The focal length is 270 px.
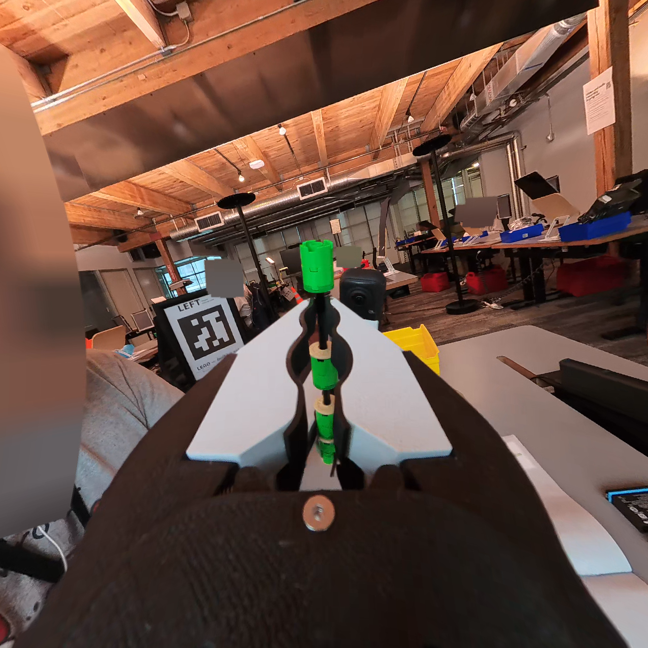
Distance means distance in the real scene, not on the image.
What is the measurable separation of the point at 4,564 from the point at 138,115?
11.799 feet

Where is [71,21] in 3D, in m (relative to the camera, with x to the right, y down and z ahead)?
(-2.056, -2.457, 2.210)

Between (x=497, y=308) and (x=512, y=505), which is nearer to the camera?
(x=512, y=505)

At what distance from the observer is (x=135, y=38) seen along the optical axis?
2.415 m

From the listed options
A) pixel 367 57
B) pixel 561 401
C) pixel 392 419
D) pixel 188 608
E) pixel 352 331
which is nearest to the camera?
pixel 188 608

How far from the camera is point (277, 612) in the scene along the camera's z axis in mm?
40

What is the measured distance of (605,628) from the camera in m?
0.041

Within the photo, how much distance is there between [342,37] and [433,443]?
11.162 feet

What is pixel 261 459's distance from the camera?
2.61 inches

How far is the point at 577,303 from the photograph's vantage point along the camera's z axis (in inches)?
101.24

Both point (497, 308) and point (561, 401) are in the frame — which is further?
point (497, 308)

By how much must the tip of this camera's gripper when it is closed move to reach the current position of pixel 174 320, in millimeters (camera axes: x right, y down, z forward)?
(-481, 1, 725)

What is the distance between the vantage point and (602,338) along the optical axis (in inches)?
75.01

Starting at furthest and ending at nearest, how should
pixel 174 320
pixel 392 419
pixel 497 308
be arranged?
1. pixel 497 308
2. pixel 174 320
3. pixel 392 419

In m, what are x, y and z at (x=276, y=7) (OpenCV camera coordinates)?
(-0.406, -2.691, 2.312)

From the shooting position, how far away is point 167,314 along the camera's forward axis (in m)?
0.865

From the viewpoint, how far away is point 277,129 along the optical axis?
15.208ft

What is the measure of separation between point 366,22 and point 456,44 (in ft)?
2.599

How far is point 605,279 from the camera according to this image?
8.597 ft

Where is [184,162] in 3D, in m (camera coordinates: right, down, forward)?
(-2.422, -2.802, 4.718)

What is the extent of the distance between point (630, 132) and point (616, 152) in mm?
170

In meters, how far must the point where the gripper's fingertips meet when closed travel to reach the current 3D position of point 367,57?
3.236

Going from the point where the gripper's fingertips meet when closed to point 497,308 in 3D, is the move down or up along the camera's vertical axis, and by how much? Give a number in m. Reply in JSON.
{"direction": "up", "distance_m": 0.158}

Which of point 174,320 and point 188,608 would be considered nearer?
point 188,608

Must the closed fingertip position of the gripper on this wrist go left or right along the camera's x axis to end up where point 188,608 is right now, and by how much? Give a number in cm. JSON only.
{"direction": "left", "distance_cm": 1.8}

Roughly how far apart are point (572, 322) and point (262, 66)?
3.503m

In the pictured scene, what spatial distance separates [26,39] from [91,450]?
3.832m
